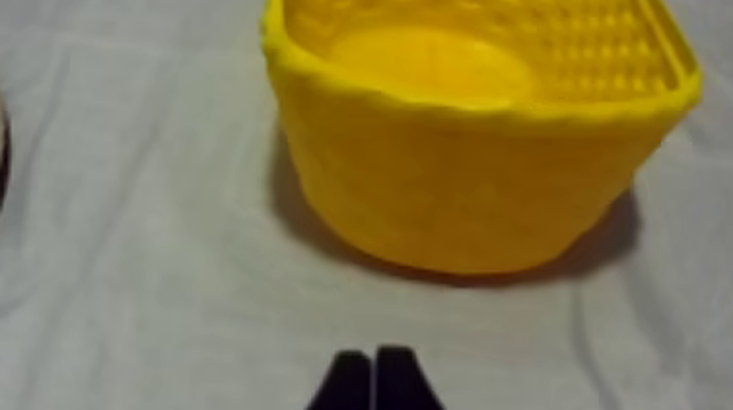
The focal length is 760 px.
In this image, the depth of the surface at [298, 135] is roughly 29.7 cm.
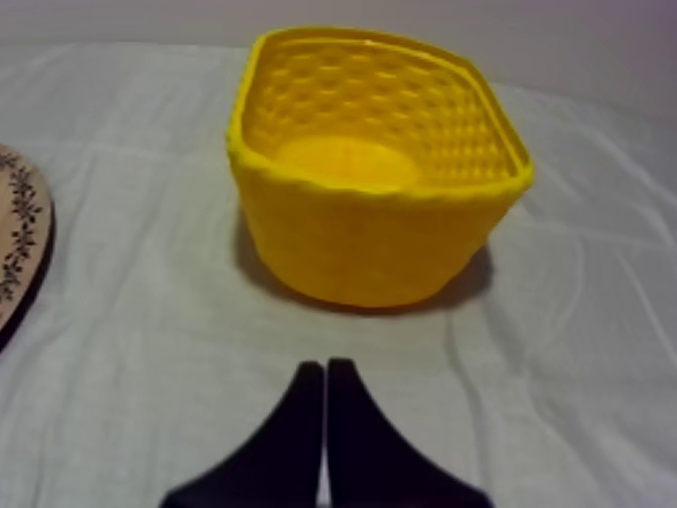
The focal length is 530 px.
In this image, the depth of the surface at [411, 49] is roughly 41.7 cm.
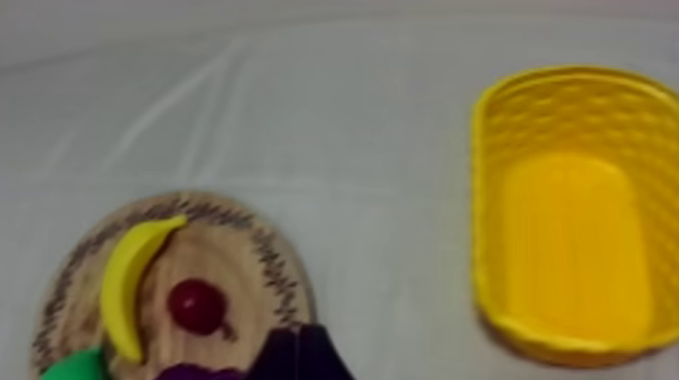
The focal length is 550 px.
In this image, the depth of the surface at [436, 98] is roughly 54.1 cm.
